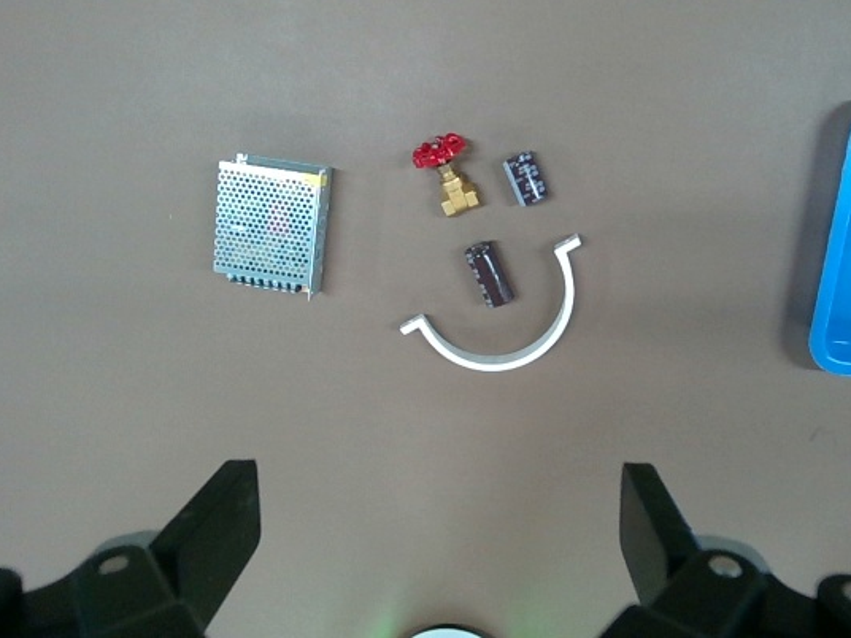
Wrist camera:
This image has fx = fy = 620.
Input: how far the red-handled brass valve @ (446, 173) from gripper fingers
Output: around 17.3 inches
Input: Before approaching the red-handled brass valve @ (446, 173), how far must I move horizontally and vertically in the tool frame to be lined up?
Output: 0.8 inches left, 4.3 inches up
